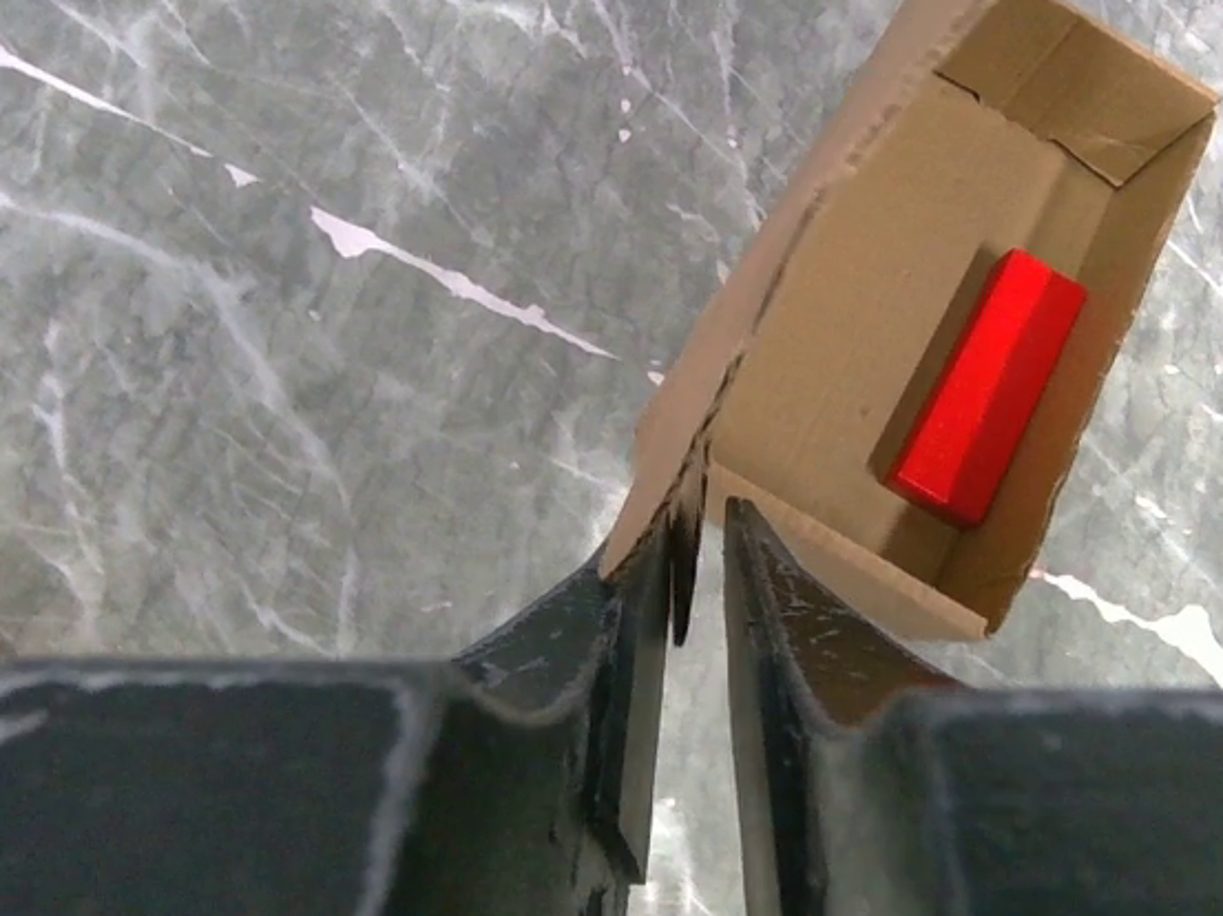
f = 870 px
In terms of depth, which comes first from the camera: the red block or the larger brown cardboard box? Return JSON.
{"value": "red block"}
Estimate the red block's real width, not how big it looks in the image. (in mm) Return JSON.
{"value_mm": 29}
